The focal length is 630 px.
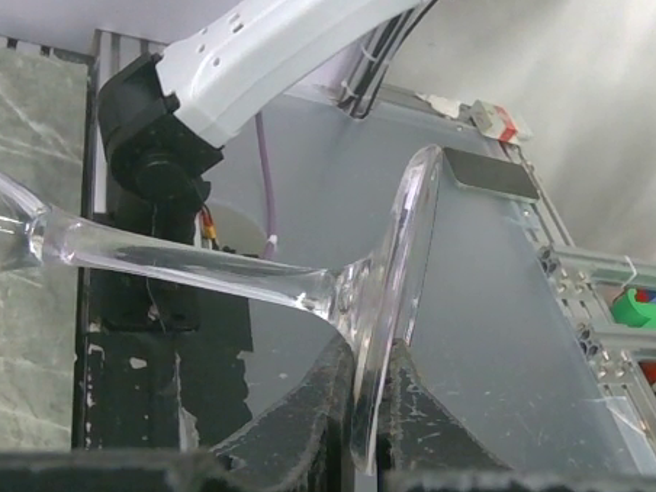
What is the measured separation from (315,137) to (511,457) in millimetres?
413

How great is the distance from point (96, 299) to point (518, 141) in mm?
667

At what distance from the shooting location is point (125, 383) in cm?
45.6

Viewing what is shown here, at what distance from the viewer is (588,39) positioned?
1083 mm

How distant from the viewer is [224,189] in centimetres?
62.5

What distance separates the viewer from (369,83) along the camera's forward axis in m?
0.782

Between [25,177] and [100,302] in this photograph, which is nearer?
[100,302]

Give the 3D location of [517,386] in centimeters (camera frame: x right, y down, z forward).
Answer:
(18.6, 13.8, 59.1)

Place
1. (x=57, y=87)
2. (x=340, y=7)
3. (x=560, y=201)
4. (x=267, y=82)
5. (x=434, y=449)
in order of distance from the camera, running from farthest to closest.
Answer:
(x=560, y=201), (x=57, y=87), (x=267, y=82), (x=340, y=7), (x=434, y=449)

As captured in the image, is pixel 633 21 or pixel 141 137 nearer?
pixel 141 137

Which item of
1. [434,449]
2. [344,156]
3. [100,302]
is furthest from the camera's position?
[344,156]

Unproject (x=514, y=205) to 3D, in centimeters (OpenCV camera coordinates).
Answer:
(24.9, -5.4, 81.4)

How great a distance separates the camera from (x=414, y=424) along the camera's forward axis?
0.090m

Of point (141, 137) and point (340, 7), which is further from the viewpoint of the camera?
point (141, 137)

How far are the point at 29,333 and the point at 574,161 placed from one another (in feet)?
3.845

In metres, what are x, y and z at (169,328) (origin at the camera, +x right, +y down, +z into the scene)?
(-0.120, 0.064, 0.492)

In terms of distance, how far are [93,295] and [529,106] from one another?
0.916m

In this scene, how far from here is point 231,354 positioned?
1.641 ft

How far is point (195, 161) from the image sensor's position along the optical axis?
453 millimetres

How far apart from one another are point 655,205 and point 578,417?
117.7 cm

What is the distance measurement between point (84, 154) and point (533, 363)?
1.556ft

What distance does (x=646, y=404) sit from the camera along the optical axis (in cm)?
64.8

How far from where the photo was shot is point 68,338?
46.6cm
